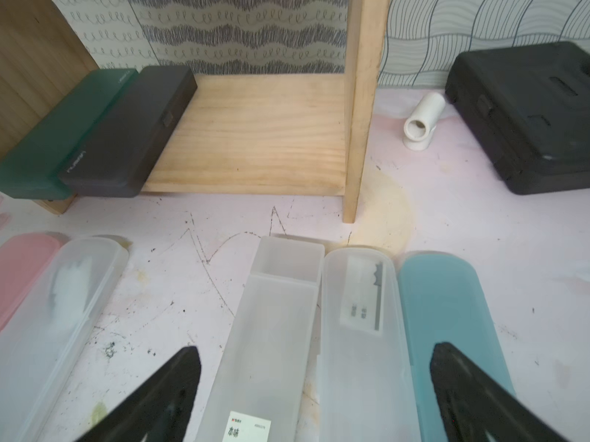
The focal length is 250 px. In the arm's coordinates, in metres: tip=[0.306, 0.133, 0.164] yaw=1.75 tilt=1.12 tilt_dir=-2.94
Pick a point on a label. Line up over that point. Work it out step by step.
Label: at (246, 428)
Where the gripper would land: (320, 391)
Offset right in the picture ≈ -0.055 m
Offset up in the picture ≈ -0.023 m
Picture right, in the arm's axes = (cos(yaw), sin(yaw)) = (cos(1.75), sin(1.75)) = (-0.178, 0.984)
Picture up, in the arm's axes = (-sin(yaw), cos(yaw)) = (-0.984, -0.178)
Move = offset right · picture right + offset up · picture up = -0.055 · (-0.178, 0.984) + (-0.023) · (-0.984, -0.178) = (0.032, -0.050) m
Goal = tip + move = (0.306, 0.133) + (0.032, -0.050) = (0.338, 0.083) m
Distance to move = √(0.032² + (-0.050)²) = 0.059 m
Lined up already (within 0.02 m)? 0.059 ≥ 0.02, so no
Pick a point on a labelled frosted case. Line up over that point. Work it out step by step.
Labelled frosted case: at (366, 395)
Where the gripper would land: (320, 391)
Offset right in the picture ≈ 0.036 m
Offset up in the picture ≈ -0.002 m
Picture right, in the arm's axes = (cos(yaw), sin(yaw)) = (cos(1.75), sin(1.75)) = (-0.178, 0.984)
Picture up, in the arm's axes = (-sin(yaw), cos(yaw)) = (-0.984, -0.178)
Move = offset right · picture right + offset up · picture up = 0.036 · (-0.178, 0.984) + (-0.002) · (-0.984, -0.178) = (-0.004, 0.036) m
Goal = tip + move = (0.306, 0.133) + (-0.004, 0.036) = (0.302, 0.169) m
Distance to move = √((-0.004)² + 0.036²) = 0.036 m
Lined up already (within 0.02 m)? 0.036 ≥ 0.02, so no
